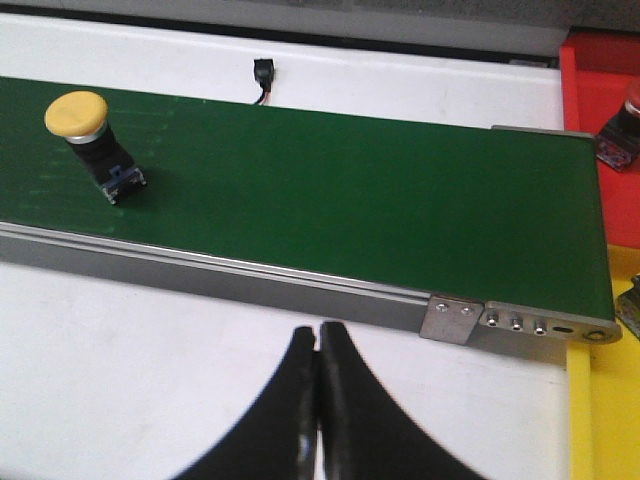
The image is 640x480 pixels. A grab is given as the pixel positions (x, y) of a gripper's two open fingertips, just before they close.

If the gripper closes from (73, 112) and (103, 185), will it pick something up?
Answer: Yes

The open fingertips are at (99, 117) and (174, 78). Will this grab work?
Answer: No

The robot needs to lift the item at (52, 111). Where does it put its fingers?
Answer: [[51, 164], [137, 123]]

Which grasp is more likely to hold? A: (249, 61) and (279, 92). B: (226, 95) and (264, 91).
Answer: A

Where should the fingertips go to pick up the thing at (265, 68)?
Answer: [[245, 77], [283, 75]]

